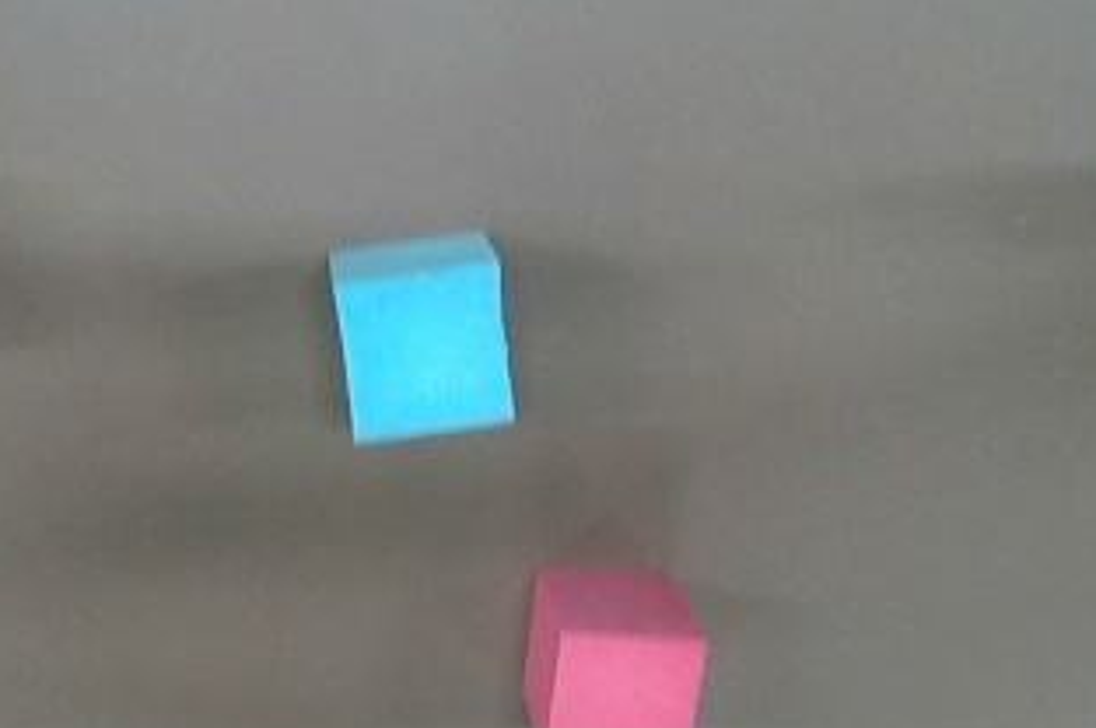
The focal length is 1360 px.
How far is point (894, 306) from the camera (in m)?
0.551
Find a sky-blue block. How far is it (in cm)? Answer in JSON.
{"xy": [418, 306], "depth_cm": 47.8}
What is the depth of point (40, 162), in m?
0.520
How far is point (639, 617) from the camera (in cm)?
54.2
